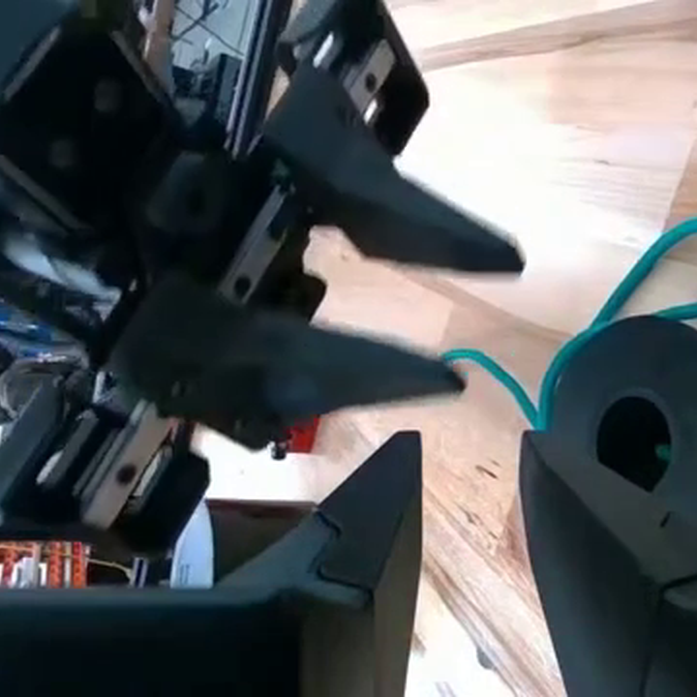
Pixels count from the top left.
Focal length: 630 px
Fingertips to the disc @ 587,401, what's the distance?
78 mm in a straight line.
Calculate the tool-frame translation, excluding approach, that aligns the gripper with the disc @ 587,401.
You'd move 37 mm right and 23 mm down.
